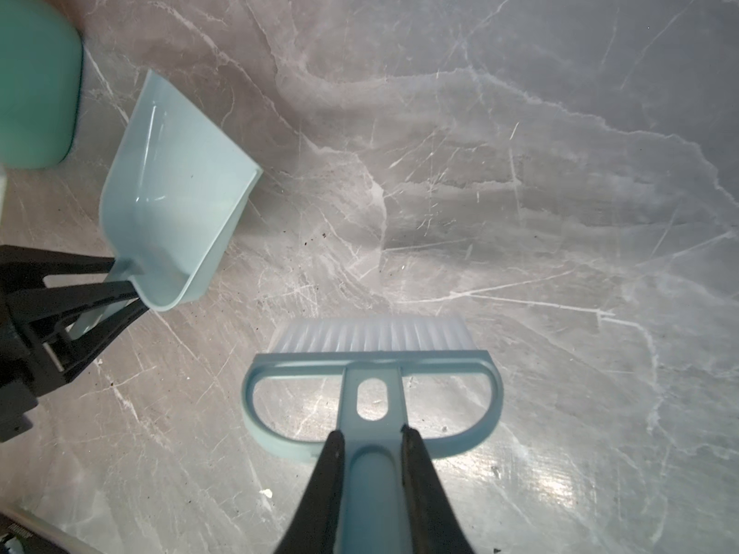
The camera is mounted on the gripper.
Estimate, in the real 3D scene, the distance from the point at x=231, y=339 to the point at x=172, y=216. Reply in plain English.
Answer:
The distance is about 118 mm.
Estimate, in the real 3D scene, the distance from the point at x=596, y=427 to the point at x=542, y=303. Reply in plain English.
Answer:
The distance is about 77 mm.
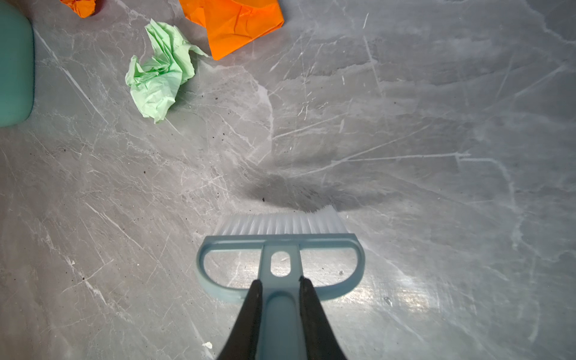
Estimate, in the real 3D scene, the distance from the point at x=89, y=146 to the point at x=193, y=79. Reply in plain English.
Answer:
The distance is about 195 mm.
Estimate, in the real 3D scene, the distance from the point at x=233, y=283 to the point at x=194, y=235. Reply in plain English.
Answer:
The distance is about 66 mm.
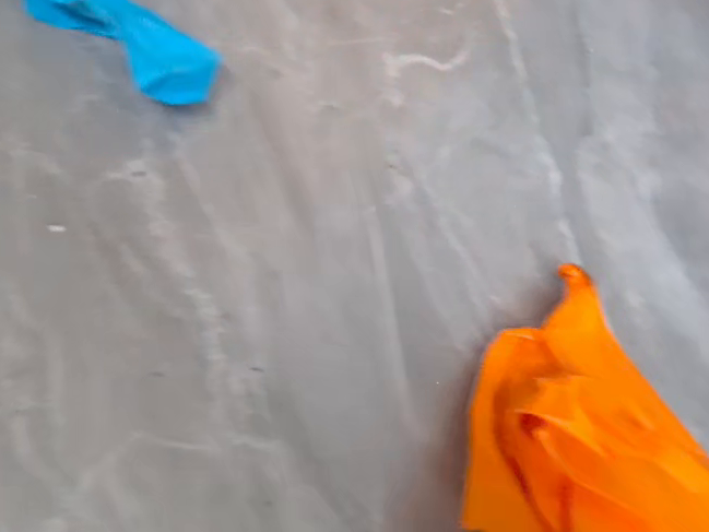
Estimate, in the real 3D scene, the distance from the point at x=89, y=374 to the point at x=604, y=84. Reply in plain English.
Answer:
The distance is about 208 mm.
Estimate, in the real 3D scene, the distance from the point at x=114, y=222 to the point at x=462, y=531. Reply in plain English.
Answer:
The distance is about 104 mm.
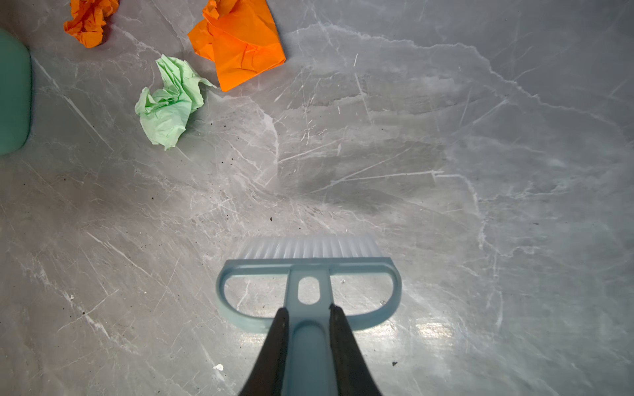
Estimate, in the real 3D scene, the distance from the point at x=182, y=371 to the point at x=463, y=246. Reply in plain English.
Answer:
The distance is about 330 mm.
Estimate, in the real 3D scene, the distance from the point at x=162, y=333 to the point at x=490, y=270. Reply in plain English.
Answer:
The distance is about 355 mm.
